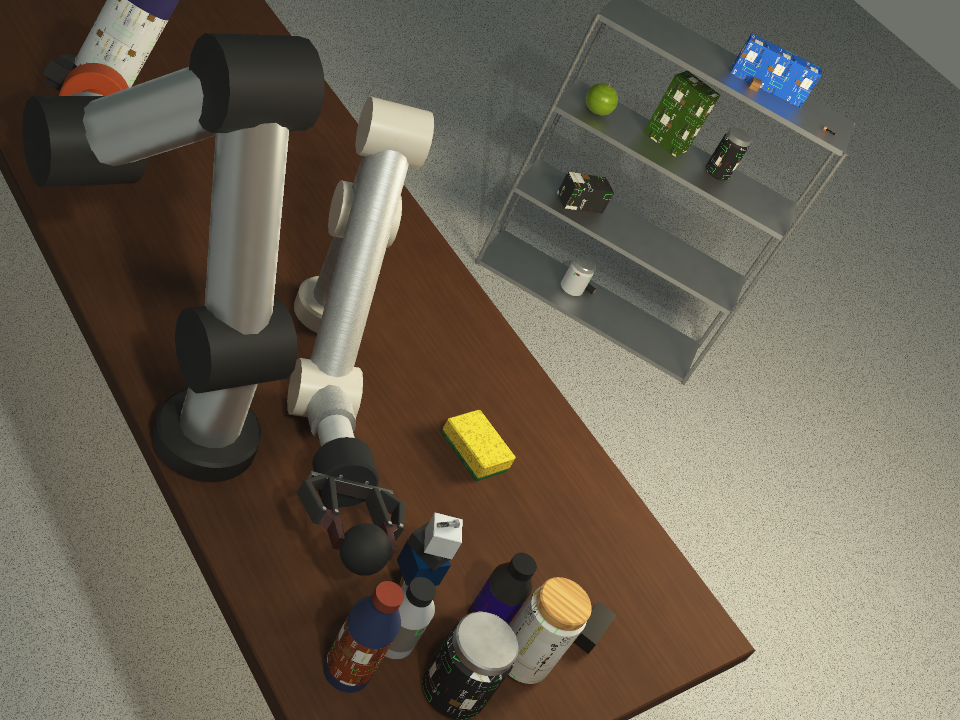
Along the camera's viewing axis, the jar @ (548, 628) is 1.25 metres out.
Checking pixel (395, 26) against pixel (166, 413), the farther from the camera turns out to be pixel (395, 26).
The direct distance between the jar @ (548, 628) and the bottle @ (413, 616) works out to 0.15 metres.
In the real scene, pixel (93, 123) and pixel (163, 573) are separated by 1.04 metres, point to point.
